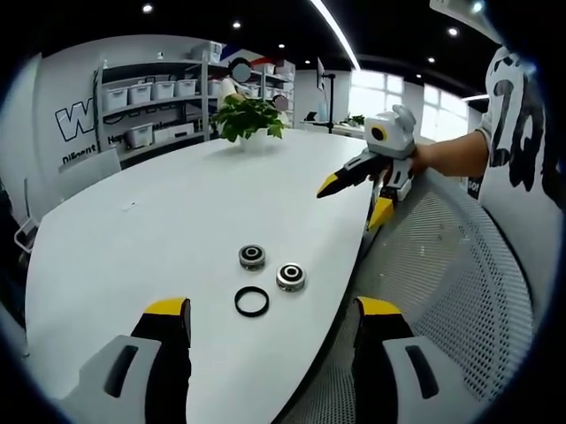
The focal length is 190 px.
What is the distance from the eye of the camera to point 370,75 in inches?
136.26

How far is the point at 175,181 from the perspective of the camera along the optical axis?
588 mm

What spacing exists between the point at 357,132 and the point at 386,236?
10.547ft

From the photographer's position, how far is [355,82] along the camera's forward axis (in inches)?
147.44

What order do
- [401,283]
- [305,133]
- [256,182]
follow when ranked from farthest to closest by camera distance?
[305,133] > [256,182] > [401,283]

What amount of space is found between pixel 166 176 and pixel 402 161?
761 millimetres

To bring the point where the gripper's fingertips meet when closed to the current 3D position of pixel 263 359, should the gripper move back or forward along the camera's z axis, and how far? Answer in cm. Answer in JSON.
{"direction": "forward", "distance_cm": 4.6}

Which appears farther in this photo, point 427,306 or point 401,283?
point 401,283

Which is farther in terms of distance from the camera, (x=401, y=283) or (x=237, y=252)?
(x=237, y=252)

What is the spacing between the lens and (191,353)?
0.513 feet

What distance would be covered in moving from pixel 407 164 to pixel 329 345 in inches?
10.77

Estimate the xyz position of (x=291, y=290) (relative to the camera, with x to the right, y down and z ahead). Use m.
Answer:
(0.016, 0.102, 0.244)

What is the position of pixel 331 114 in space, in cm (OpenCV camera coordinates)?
(58.5, -114.8, 184.8)

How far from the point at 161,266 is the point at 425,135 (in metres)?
5.497

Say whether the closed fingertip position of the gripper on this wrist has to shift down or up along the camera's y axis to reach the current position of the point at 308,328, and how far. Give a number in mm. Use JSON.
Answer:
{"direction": "down", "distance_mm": 78}

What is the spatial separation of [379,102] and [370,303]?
5.340 meters

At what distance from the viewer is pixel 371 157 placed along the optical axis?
0.274m

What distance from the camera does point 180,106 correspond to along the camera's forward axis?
2.194m

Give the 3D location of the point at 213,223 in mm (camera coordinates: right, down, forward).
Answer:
(-138, 15, 378)

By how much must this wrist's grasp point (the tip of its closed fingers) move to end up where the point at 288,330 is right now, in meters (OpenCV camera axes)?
(0.008, 0.079, 0.078)

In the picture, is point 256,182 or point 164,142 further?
point 164,142

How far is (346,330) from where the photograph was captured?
195 millimetres

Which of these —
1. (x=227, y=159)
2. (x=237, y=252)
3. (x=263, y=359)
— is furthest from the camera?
(x=227, y=159)

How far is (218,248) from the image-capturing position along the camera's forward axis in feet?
1.031

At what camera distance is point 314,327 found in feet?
0.648

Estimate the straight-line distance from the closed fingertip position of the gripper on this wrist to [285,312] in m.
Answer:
0.120

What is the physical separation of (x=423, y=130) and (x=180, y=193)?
5.352 meters
